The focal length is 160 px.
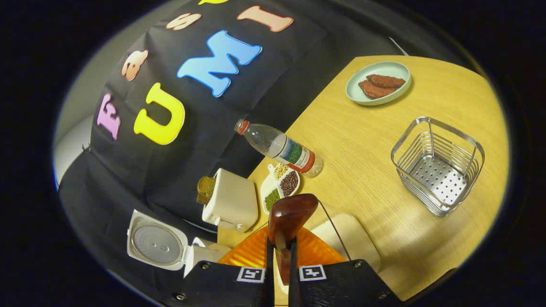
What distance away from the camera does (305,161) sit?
31.9 cm

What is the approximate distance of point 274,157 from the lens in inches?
12.03

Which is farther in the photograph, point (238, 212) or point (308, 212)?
point (238, 212)

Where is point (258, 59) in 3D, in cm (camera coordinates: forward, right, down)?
(55.6, -7.0, -47.7)

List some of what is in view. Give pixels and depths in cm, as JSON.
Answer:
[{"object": "wooden spoon", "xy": [288, 220], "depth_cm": 8.5}]

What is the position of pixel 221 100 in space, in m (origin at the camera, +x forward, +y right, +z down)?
(0.636, -0.238, -0.279)

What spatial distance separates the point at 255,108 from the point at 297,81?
237mm

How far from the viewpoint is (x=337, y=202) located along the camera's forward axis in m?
0.262

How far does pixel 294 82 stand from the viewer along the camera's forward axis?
2.028 feet

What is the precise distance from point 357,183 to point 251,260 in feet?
0.802

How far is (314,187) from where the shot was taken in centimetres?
33.5

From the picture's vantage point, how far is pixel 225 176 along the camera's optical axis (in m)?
0.488

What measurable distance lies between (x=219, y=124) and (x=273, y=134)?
19.13 inches

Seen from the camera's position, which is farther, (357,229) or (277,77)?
(277,77)

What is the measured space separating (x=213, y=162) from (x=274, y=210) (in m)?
0.755

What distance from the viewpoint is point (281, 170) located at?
470 mm

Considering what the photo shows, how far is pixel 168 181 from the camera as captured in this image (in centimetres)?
77.9

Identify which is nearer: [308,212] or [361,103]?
[308,212]
